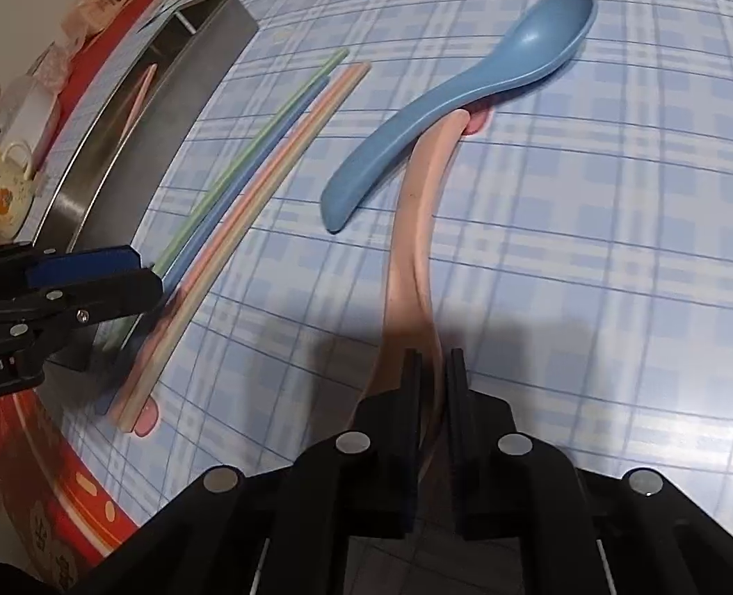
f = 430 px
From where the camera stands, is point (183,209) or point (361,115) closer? point (361,115)
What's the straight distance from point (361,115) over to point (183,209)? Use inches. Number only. 4.5
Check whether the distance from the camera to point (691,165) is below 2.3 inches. No.
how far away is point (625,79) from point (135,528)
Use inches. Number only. 12.2
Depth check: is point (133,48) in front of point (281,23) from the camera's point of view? No.
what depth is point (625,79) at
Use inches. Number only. 5.2
